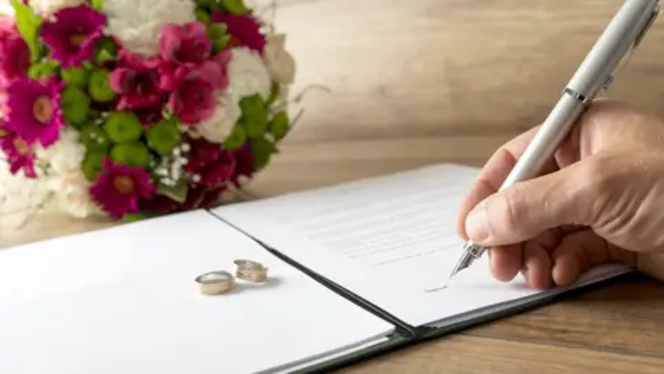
how far is the wedding ring @ [216, 283] from the white page @ [382, 240] in real life
(Unit: mm) Reply in plain English.
Answer: ~121 millimeters
Estimate how far the pen barrel @ [547, 139] lies from the point at [96, 193] in the physical scene. (Unit: mm) Reply in plain English.
Answer: About 322 millimeters.
how far away is the point at [599, 186] from the point at [397, 292]
(Unit: mm) Reply in plain English.
Answer: Approximately 111 millimeters.
The white page @ [382, 240] is how far from the camera? (Unit: mm) Reply in plain English.
Answer: The depth is 709 millimeters.
